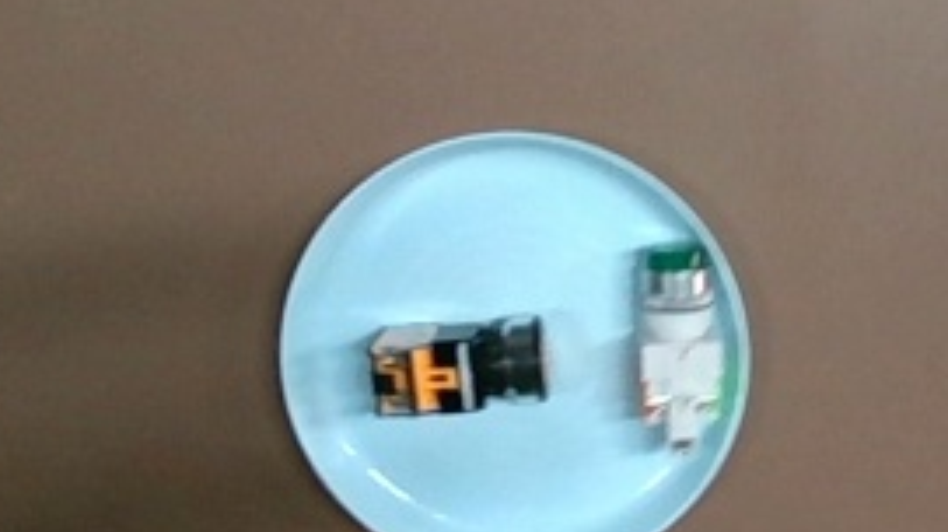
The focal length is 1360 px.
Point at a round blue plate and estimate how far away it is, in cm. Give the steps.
Position in the image: (498, 222)
Endpoints: (281, 357), (746, 357)
Span in pixels = 746 - 281 = 465 px
Physical span ≈ 18.6 cm
Distance from the camera = focal length · physical span / span in pixels = 1360 · 18.6 / 465 = 54.4 cm
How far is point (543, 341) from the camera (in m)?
0.538
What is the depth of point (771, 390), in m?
0.559
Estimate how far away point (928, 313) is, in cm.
55.2
